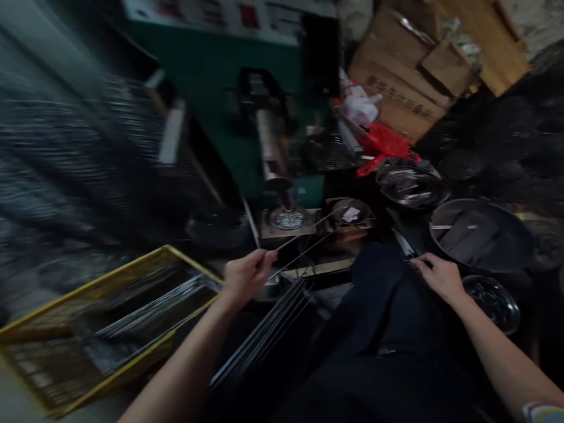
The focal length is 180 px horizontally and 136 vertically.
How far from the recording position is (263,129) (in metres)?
0.419

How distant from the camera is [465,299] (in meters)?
0.239

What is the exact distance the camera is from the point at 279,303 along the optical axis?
495 mm

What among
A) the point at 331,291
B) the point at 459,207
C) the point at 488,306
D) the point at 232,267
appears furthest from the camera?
the point at 331,291

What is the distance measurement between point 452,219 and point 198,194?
3.629 feet

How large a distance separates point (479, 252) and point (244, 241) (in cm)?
112.3

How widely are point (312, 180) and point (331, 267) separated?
0.573 m

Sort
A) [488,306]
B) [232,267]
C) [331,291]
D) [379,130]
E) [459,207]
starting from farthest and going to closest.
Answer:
[331,291] > [379,130] > [459,207] > [488,306] > [232,267]

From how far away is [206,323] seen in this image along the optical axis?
33.5cm

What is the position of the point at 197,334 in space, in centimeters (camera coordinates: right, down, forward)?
(-11.2, 23.4, 33.6)

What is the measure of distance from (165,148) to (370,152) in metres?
0.729

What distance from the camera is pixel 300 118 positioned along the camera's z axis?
0.539 m

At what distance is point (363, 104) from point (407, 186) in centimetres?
49.1

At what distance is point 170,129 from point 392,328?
2.405ft

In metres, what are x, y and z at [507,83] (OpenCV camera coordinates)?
(1.098, -0.889, 0.589)

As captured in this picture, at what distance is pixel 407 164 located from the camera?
892 mm

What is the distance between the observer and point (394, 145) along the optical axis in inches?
30.06

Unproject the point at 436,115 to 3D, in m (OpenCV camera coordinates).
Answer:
(0.779, -0.690, 0.753)

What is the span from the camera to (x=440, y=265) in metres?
0.284

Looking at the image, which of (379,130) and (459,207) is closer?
(459,207)

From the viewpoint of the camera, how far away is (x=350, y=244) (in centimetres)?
100.1

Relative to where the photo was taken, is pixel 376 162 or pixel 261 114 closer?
pixel 261 114

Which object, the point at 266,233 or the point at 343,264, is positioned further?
the point at 266,233
